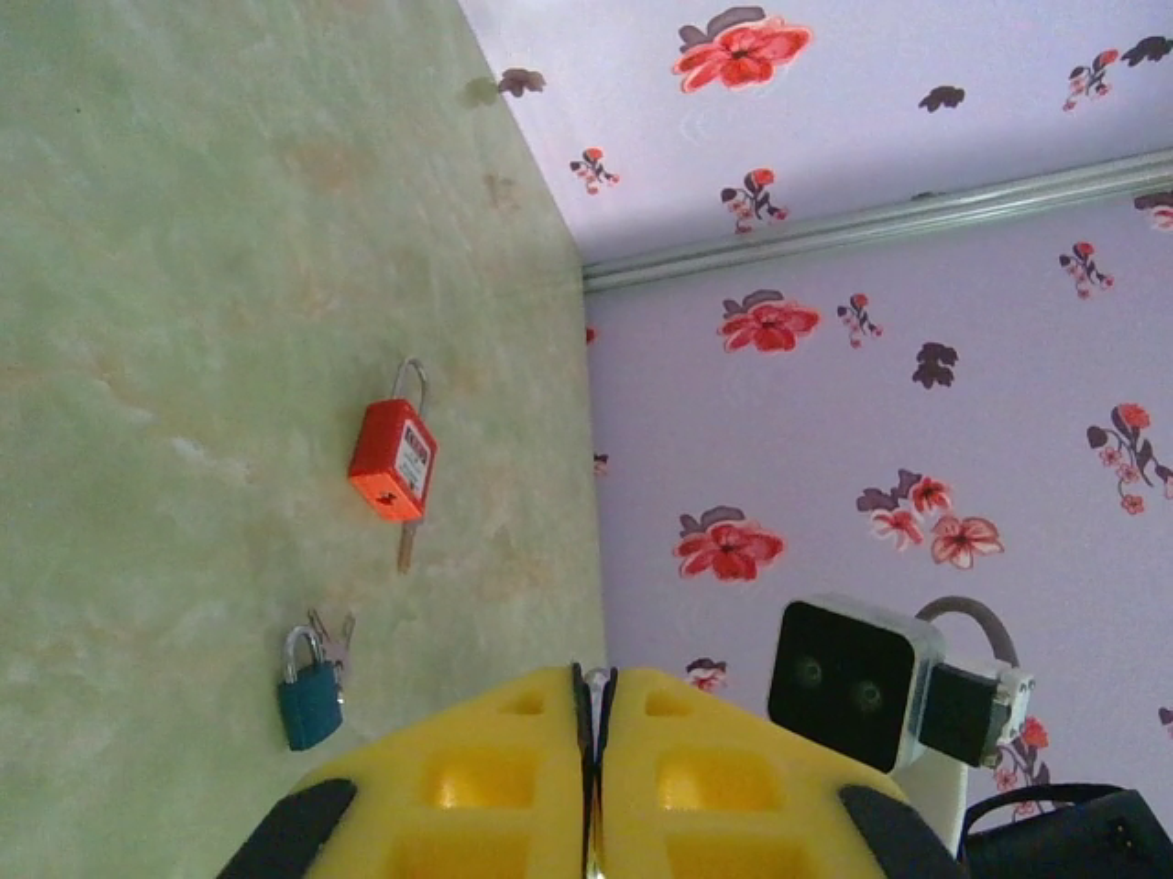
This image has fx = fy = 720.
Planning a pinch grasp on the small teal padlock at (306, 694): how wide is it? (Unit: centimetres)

2.1 cm

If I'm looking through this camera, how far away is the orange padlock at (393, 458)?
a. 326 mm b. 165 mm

a.

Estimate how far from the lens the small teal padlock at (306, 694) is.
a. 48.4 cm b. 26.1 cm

b.

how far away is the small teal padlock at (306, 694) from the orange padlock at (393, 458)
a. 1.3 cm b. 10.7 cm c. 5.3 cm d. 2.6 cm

b.

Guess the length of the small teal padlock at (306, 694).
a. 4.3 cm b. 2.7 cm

a.

